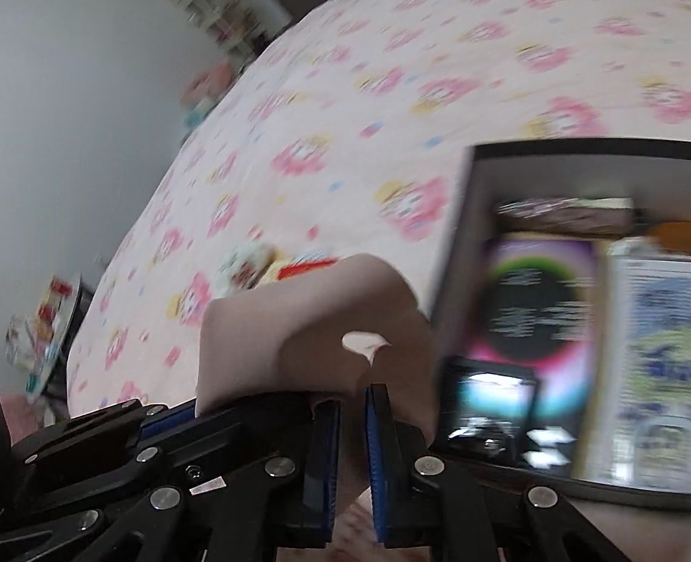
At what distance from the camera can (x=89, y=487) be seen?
6.1 cm

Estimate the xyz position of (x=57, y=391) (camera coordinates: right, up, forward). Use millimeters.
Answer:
(-1239, -459, 1194)

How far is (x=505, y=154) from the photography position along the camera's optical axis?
27.3cm

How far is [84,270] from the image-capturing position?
1.662m

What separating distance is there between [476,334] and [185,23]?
2.622 meters

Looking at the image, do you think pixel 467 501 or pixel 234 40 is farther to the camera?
pixel 234 40

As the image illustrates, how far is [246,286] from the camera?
0.488 m

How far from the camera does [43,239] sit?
1.474 m

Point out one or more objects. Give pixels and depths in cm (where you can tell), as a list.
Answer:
- purple-and-black printed packet [534, 306]: 25.5 cm
- white wall [21, 65]

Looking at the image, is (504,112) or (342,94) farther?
(342,94)

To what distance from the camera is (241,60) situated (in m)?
2.154

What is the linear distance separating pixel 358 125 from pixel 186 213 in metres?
0.385

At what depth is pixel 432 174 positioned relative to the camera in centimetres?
42.3

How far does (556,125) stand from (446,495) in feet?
1.419

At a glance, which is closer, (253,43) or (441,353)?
(441,353)

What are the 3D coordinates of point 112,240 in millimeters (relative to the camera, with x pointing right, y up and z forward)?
(-1304, 240, 1783)

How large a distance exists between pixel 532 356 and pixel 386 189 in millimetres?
283

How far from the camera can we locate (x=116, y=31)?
155.7 cm
